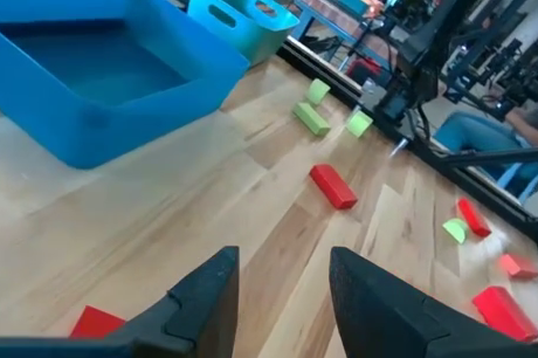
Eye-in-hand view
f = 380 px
<question>Turn this photo upside down. Is the gripper then to the left or right of the red bar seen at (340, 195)?</question>
<answer>Right</answer>
<question>Within the frame, could more equal-width items be lined up side by side to the left of the blue tray seen at (91, 61) than to its right?</question>
<answer>No</answer>
<question>Judged from the camera's view, is the sentence 'the red bar is not on the gripper's left' true or false?</question>
<answer>True</answer>
